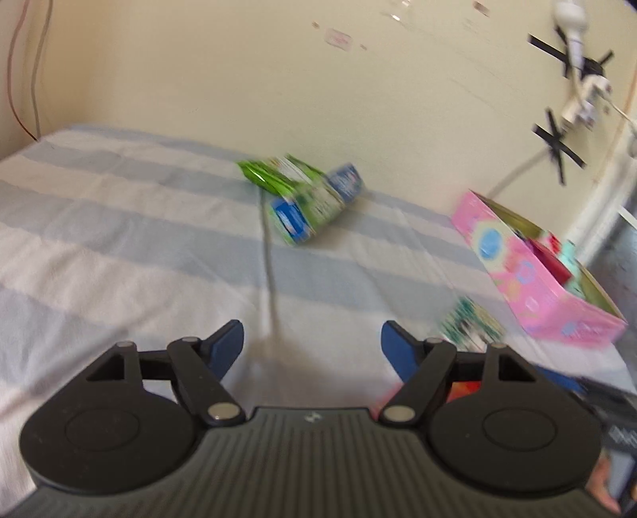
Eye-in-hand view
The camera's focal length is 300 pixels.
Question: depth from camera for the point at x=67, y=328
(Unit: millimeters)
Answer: 129 mm

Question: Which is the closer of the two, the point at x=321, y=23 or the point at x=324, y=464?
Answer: the point at x=324, y=464

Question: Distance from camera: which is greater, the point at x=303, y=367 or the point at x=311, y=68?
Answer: the point at x=311, y=68

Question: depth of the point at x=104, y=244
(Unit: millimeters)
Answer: 191 mm

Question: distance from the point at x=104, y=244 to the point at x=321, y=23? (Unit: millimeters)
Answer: 391 mm

